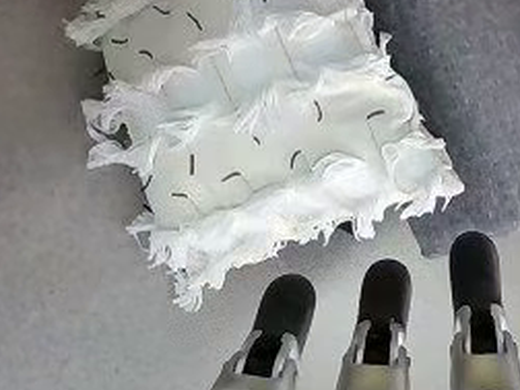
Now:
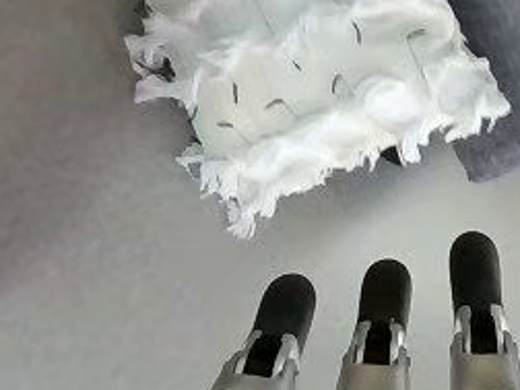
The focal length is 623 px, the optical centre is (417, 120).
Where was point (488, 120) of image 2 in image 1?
[442, 199]
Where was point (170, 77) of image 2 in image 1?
[126, 143]
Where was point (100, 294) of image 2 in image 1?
[35, 369]
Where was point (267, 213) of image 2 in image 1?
[216, 285]
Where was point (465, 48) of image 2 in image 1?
[422, 129]
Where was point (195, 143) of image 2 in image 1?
[146, 211]
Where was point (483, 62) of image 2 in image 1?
[440, 143]
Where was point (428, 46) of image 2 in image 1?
[386, 126]
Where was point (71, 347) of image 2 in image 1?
out of view
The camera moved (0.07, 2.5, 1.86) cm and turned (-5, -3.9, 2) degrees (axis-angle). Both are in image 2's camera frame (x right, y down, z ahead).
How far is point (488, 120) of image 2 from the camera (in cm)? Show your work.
Match in image 1: (442, 199)
Lens distortion: small
With the camera's turn undone = (442, 199) rotated by (5, 3.9, -2) degrees = (486, 143)
Disparity in y = 143 - 120 = 23 px
Pixels from centre = 143 - 120 = 23 px
Depth = (focal length * move down - pixels from centre * move ahead) / disparity = (623 * 2.5 - 23 * 1.86) / 23 = (1557.5 - 42.78) / 23 = 1514.72 / 23 = 65.9 cm
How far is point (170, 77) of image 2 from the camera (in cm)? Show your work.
Match in image 1: (126, 143)
Lens distortion: small
With the camera's turn undone = (126, 143) rotated by (5, 3.9, -2) degrees = (176, 98)
Disparity in y = 98 - 77 = 21 px
Pixels from centre = 98 - 120 = -22 px
Depth = (focal length * move down - pixels from centre * move ahead) / disparity = (623 * 2.5 - (-22) * 1.86) / 21 = (1557.5 - (-40.92)) / 21 = 1598.42 / 21 = 76.1 cm
